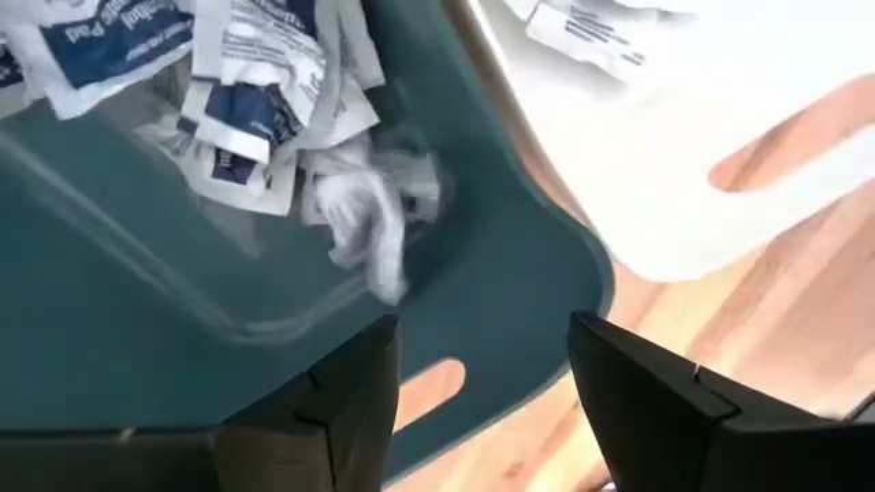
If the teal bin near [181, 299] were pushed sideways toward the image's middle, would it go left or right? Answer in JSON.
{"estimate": "right"}
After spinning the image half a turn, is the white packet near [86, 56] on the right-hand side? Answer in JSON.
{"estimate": "yes"}
